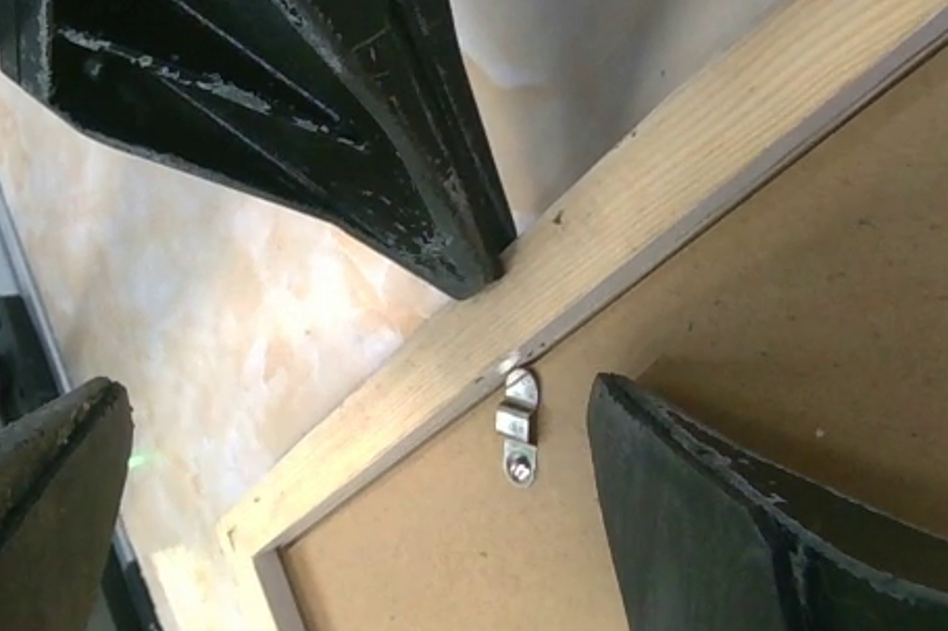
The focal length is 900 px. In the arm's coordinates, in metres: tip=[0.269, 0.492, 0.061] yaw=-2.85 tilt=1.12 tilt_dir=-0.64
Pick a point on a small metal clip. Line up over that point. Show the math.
Small metal clip: at (515, 411)
Spot straight below the gripper: (466, 378)
Gap right in the image ≈ 0.005 m
Gap up in the image ≈ -0.007 m
Image right, in the arm's axes = (cos(yaw), sin(yaw)) = (cos(-2.85), sin(-2.85)) = (-0.958, -0.287)
Image up, in the arm's axes = (-sin(yaw), cos(yaw)) = (0.287, -0.958)
Move = gap right × image right + gap up × image up = 0.005 × (-0.958, -0.287) + (-0.007) × (0.287, -0.958) = (-0.007, 0.005) m
New position = tip + move = (0.269, 0.492) + (-0.007, 0.005) = (0.262, 0.497) m
Length of the move = √((-0.007)² + 0.005²) = 0.009 m
Lined up before the move (within 0.02 m)? 0.009 < 0.02, so yes
